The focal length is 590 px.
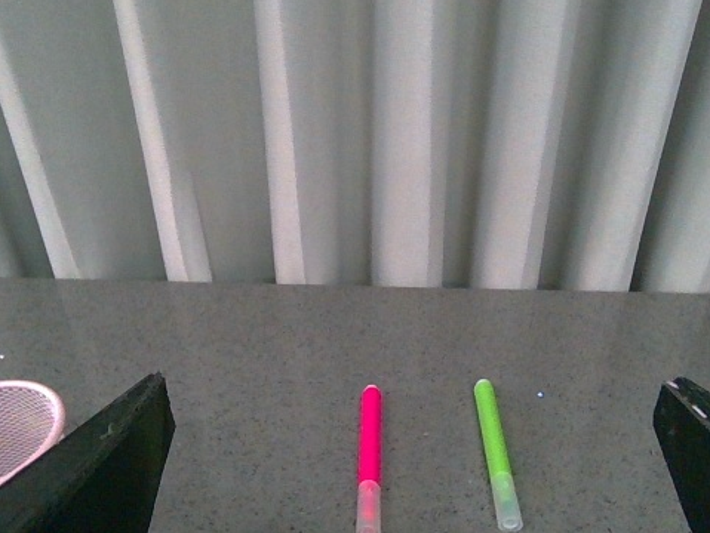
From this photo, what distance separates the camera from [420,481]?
0.42 meters

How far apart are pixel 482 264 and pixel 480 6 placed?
26.7cm

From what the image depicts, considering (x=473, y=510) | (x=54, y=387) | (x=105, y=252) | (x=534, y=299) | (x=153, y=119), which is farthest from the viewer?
(x=105, y=252)

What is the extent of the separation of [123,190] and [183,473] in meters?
0.35

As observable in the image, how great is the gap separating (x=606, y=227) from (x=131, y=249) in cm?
53.2

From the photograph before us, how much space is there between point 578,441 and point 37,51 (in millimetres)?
575

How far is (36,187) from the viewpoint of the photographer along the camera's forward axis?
0.60 metres

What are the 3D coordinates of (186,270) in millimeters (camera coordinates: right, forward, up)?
(-186, 651, -4)

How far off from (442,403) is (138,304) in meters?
0.33

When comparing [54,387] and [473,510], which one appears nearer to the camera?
[473,510]

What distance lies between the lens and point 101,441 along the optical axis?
0.08 m

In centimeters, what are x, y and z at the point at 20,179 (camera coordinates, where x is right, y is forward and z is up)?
(-37.2, 65.0, 9.7)

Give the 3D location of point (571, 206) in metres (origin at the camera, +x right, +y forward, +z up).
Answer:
(0.236, 0.643, 0.066)

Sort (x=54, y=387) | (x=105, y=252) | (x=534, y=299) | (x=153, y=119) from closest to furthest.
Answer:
(x=54, y=387) < (x=153, y=119) < (x=534, y=299) < (x=105, y=252)

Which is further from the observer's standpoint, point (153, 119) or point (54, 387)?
point (153, 119)

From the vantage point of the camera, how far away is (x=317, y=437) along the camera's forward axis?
454 millimetres

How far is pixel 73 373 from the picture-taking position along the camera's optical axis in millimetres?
525

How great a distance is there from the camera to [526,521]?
38.7 cm

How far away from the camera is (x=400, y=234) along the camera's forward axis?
63.0cm

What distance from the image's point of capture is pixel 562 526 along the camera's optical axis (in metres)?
0.38

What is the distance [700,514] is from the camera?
88 mm

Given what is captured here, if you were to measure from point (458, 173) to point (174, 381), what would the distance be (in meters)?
0.35

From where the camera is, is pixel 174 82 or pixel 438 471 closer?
pixel 438 471
